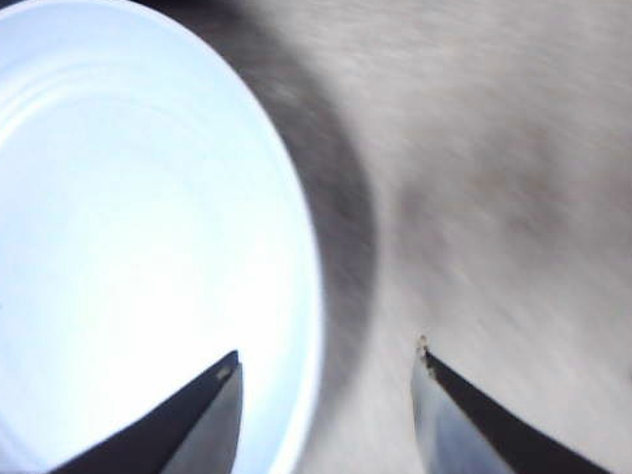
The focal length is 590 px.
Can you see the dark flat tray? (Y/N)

N

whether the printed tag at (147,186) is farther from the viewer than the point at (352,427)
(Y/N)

not visible

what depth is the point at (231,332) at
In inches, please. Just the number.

7.8

